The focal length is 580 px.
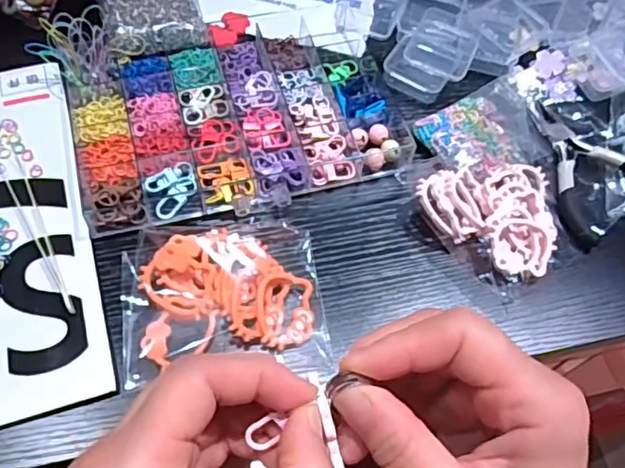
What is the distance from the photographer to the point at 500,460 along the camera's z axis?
0.216 meters

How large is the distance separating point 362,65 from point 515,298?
0.195m

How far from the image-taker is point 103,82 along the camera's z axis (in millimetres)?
392

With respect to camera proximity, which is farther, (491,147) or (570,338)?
(491,147)

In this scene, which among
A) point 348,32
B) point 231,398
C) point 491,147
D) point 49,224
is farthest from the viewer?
point 348,32

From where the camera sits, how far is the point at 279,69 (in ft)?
1.360

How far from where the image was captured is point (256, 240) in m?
0.334

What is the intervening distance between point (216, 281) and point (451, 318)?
14.5 cm

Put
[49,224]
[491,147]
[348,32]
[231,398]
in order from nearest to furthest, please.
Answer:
1. [231,398]
2. [49,224]
3. [491,147]
4. [348,32]

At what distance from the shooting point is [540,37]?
44.3 cm

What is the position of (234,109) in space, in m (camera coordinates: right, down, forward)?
(-0.053, -0.085, 0.393)

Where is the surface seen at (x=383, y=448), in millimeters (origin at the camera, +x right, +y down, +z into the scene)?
(26, 79, 216)

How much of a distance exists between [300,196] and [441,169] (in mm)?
94

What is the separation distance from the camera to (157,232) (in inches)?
13.04

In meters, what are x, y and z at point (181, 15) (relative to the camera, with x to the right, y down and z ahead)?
(-0.096, -0.160, 0.423)

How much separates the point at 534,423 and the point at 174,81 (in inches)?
12.36

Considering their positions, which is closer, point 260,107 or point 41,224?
point 41,224

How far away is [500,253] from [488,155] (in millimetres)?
75

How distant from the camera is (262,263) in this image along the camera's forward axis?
0.323 meters

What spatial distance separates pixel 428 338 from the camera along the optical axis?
21.9cm

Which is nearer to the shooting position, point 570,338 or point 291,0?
point 570,338

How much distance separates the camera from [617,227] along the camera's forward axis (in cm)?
38.3

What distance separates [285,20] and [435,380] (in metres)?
0.306
